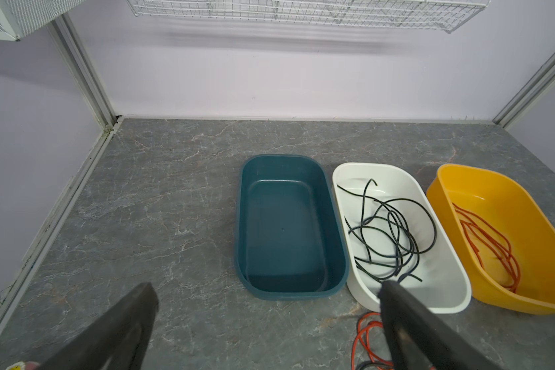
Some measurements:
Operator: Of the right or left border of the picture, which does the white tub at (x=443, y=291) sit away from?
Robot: Left.
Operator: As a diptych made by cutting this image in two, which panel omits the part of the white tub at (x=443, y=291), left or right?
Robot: Left.
